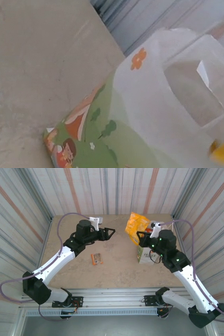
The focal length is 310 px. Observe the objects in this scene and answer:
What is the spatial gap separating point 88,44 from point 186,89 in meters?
0.313

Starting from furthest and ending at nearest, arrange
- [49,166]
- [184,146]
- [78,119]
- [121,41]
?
[121,41], [49,166], [78,119], [184,146]

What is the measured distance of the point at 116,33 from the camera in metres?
0.854

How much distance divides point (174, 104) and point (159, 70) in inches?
1.35

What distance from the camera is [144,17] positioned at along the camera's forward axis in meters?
0.796

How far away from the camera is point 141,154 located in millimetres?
307

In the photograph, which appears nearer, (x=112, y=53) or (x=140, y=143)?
(x=140, y=143)

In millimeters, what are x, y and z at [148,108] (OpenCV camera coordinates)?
(34, 23, 292)

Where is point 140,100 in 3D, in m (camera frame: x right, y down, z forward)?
(0.027, 0.016, 0.299)

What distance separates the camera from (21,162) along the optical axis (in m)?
0.430

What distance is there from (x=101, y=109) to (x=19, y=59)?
260 millimetres

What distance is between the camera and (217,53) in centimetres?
42.5

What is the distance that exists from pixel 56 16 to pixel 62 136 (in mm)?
358

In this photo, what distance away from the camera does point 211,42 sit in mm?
420

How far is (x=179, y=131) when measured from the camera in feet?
0.918

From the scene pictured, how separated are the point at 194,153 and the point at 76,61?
40.6 cm

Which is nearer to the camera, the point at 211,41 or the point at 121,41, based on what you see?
the point at 211,41

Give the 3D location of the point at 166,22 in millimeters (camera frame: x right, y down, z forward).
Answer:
(130, -146, 762)

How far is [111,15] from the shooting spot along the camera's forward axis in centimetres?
85.8

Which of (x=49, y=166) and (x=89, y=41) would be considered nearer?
(x=49, y=166)

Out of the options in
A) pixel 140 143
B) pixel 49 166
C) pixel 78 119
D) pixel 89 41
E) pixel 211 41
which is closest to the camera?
pixel 140 143

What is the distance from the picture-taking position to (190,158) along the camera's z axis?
0.924 feet

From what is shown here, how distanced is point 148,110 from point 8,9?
425 millimetres
